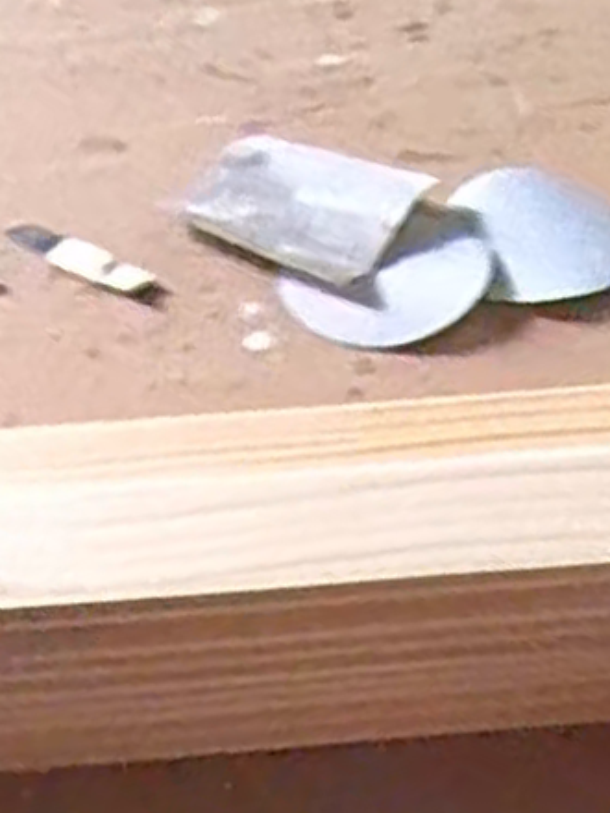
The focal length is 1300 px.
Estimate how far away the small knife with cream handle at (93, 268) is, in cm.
75.9
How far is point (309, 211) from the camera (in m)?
0.779
